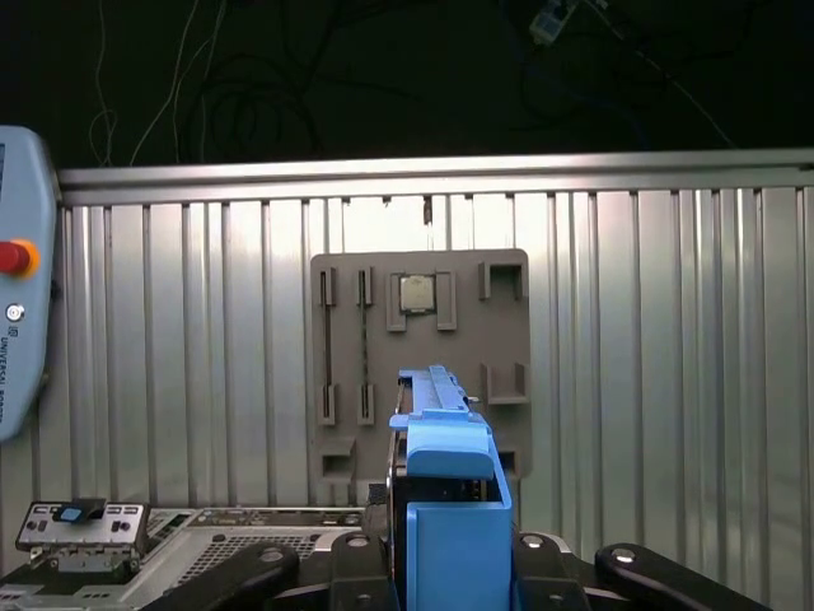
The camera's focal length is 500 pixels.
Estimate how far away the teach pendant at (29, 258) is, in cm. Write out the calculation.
Actual span ≈ 26.4 cm
Edges: (29, 130), (29, 410)
Span in the image = 410 - 130 = 280 px
Distance = focal length × actual span / span in the image = 500 × 26.4 / 280 = 47.1 cm
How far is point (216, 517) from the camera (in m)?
0.462
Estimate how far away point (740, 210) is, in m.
0.483
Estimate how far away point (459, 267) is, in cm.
48.0
